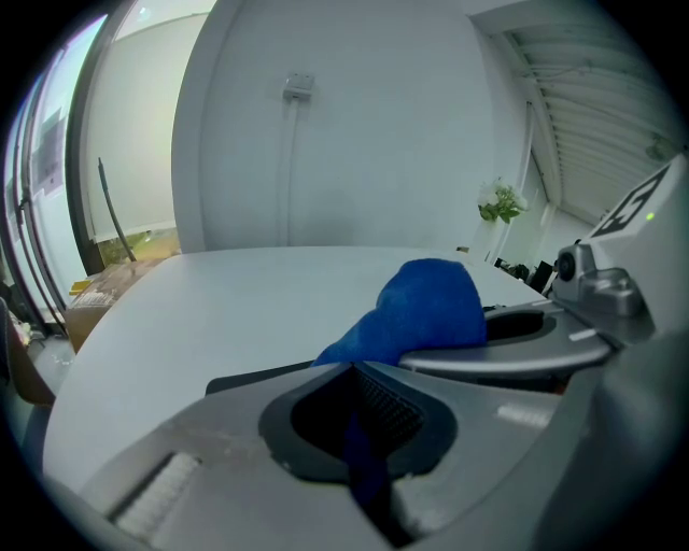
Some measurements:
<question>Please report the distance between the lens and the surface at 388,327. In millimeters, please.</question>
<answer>About 109 mm</answer>
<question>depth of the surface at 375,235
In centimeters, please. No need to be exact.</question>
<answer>About 68 cm</answer>
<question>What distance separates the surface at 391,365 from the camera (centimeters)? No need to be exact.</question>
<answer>About 10 cm</answer>
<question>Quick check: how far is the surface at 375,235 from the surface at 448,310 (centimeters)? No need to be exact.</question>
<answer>About 63 cm</answer>
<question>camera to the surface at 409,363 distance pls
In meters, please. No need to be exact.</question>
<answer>About 0.08 m</answer>
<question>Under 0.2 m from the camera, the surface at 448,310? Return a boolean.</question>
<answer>True</answer>
